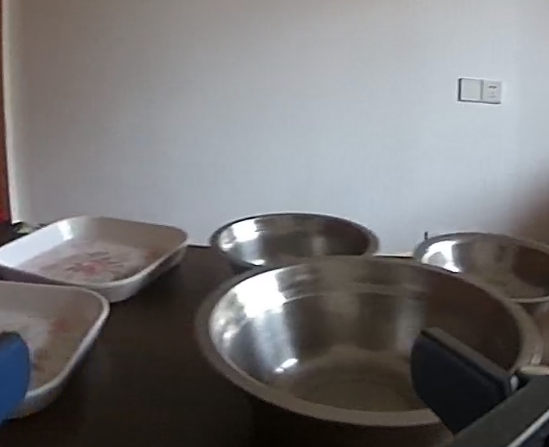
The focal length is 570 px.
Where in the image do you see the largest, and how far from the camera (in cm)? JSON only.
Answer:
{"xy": [365, 335], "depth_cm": 37.7}

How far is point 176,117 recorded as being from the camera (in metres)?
2.359

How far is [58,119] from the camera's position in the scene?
94.30 inches

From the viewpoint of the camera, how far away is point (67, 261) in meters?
0.529

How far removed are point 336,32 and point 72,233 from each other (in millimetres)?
1861

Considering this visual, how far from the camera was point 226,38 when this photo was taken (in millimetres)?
2251

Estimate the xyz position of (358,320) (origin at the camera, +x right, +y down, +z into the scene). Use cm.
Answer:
(5.6, 6.4, 38.0)

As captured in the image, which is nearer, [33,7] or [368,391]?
[368,391]

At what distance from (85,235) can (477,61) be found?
202.2 cm

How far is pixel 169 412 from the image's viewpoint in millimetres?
319

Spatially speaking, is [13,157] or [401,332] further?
[13,157]

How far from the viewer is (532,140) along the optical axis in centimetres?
225.2

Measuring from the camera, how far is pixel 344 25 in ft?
7.218

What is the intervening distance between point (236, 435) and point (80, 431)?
88 millimetres

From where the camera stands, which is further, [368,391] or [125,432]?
[368,391]

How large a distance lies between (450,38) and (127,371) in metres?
2.160

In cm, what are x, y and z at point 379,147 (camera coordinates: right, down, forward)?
(43.5, -31.0, 232.6)

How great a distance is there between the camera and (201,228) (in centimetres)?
248.6
